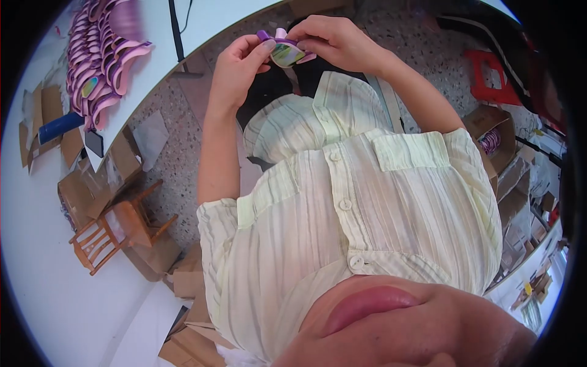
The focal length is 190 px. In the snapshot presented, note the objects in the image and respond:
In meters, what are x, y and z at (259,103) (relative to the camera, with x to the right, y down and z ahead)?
(-0.069, -0.241, 0.444)

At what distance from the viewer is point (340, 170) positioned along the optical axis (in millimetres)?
208

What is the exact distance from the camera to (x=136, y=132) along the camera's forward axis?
102.5 cm

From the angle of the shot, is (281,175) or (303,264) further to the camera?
(281,175)

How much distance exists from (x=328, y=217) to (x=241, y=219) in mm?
117

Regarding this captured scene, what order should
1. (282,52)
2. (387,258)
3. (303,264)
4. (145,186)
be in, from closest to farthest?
1. (387,258)
2. (303,264)
3. (282,52)
4. (145,186)

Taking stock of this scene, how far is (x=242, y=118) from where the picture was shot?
0.44 metres

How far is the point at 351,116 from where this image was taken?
0.896 ft

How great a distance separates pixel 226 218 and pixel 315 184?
15.0 centimetres

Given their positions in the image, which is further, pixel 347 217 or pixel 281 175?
pixel 281 175

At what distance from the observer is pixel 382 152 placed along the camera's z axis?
0.19 metres

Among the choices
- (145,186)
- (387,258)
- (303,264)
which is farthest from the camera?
(145,186)

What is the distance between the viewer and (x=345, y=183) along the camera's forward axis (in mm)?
204

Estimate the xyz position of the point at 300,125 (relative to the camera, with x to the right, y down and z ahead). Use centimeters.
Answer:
(2.4, -11.7, 29.6)

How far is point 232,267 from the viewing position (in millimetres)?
200

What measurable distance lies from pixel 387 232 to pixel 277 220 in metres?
0.12

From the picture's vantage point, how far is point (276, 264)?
180 mm

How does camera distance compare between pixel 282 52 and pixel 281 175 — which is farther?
pixel 282 52

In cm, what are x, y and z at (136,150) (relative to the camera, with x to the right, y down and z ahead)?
(-103.6, -31.7, 96.8)

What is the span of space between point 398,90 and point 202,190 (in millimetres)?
368

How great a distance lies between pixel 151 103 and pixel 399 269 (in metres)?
1.45

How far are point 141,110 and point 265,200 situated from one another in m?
1.37

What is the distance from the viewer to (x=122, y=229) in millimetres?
1079
